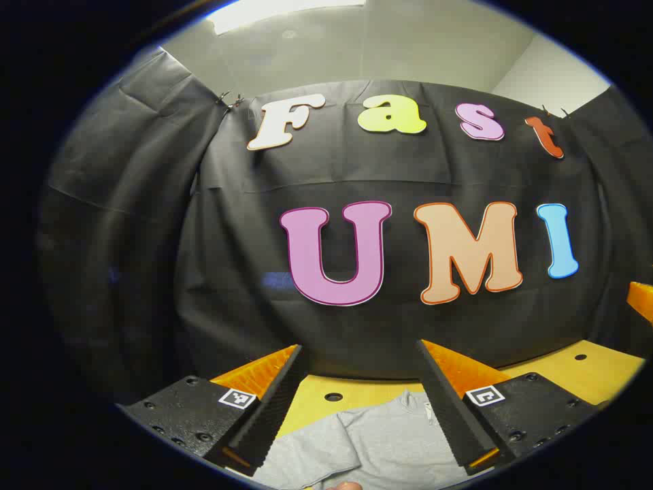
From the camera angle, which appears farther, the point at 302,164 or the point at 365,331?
the point at 302,164

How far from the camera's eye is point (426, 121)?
23.06 inches

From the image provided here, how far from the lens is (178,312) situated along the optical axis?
0.616m

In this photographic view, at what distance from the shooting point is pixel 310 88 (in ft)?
2.465

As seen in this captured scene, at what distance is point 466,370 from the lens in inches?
3.10

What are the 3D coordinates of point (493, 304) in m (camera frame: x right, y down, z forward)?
(0.443, 0.186, 0.438)

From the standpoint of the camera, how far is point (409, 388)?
1.490 ft

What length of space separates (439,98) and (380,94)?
9.41 inches

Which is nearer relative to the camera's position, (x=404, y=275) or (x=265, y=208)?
(x=404, y=275)

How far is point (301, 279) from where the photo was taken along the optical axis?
1.993ft

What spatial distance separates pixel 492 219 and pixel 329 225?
18.38 inches

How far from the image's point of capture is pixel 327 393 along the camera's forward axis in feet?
1.577

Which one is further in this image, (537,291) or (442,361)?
(537,291)

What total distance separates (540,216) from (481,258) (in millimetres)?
285

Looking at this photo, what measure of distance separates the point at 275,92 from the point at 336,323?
113.9cm

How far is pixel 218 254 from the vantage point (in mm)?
664

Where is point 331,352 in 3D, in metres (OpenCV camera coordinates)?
(0.005, 0.361, 0.572)
